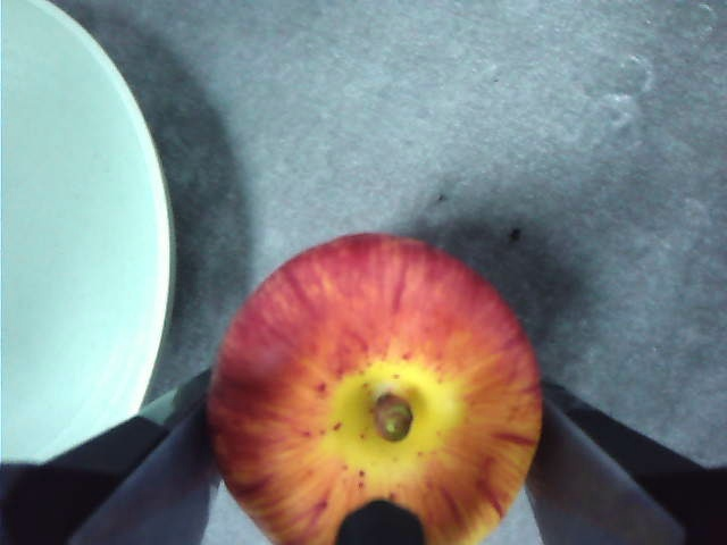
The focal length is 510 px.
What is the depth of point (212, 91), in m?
0.174
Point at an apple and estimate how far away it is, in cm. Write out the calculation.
Position in the image: (377, 375)
Opposite edges: (210, 389), (540, 389)
Size in the image = 540 - 210 = 330 px
True size ≈ 6.1 cm
Distance = focal length * true size / size in the image = 510 * 6.1 / 330 = 9.4 cm
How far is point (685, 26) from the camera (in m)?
0.149
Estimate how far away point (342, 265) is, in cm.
9.1
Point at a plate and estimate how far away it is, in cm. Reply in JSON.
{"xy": [86, 229], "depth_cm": 17.5}
